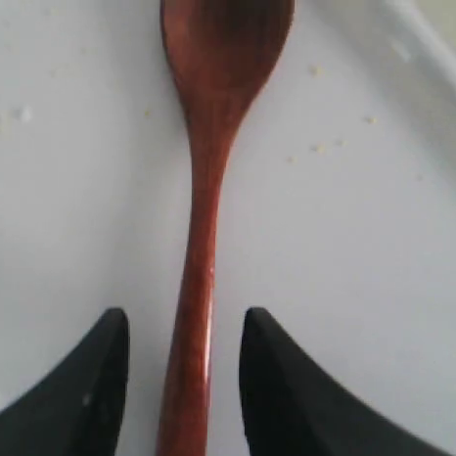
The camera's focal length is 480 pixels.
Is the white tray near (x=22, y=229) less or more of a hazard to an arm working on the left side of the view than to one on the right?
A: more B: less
A
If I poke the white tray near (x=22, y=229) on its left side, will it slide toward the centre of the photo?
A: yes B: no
A
